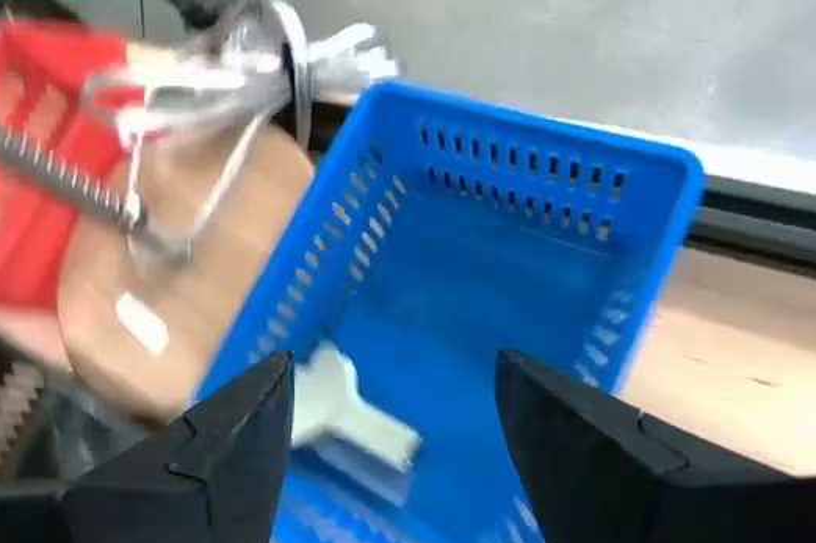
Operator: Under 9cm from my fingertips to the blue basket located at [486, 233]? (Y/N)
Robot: N.
